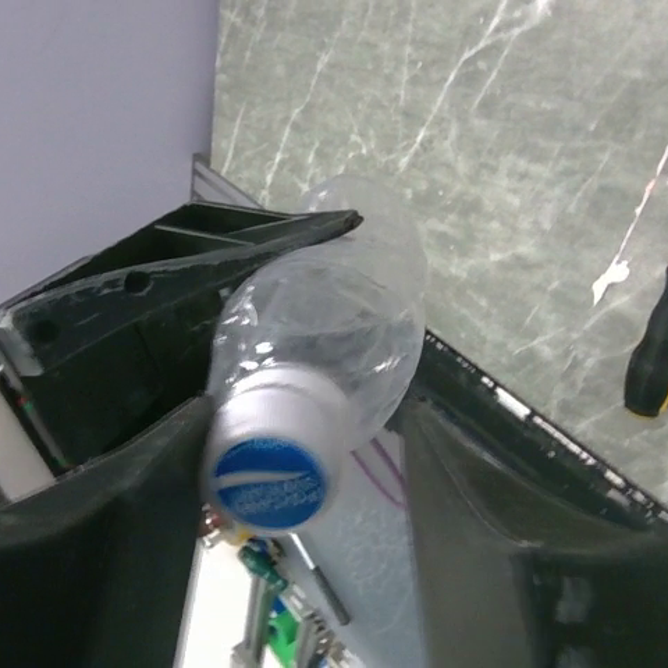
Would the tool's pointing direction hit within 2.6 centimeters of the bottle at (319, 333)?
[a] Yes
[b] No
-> [a] Yes
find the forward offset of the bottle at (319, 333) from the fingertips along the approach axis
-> 1.4 centimeters.
